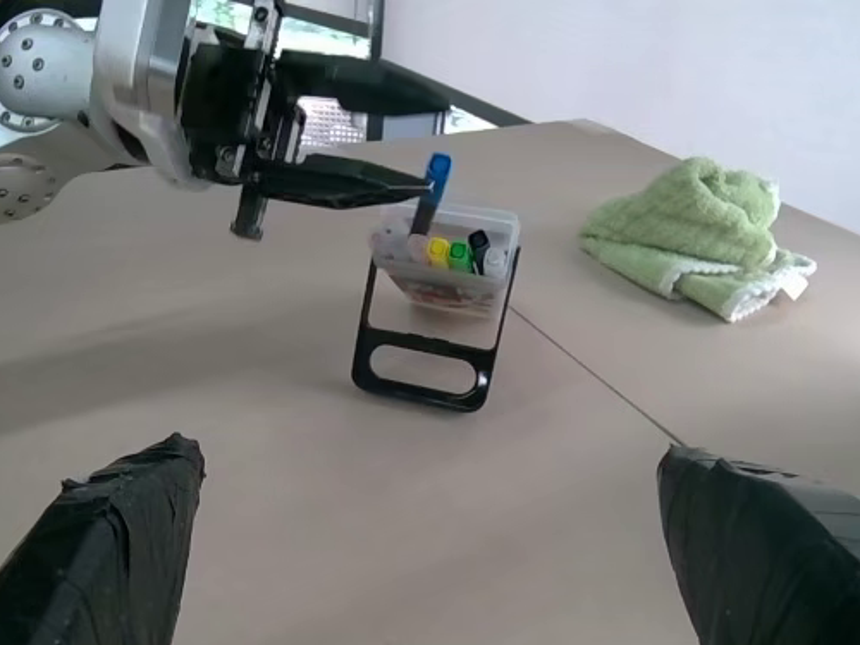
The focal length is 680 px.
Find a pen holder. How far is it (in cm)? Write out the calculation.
Position in the image: (437, 291)
Edge pixels: (414, 402), (456, 207)
Span in pixels = sqrt((456 - 414)^2 + (402 - 207)^2) = 199 px
Real span ≈ 10.2 cm
Distance = focal length * real span / span in pixels = 680 * 10.2 / 199 = 34.9 cm
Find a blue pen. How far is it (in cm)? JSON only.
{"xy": [441, 162], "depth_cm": 29.3}
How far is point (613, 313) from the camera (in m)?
0.46
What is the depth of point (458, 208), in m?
0.34
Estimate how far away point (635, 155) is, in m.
0.72
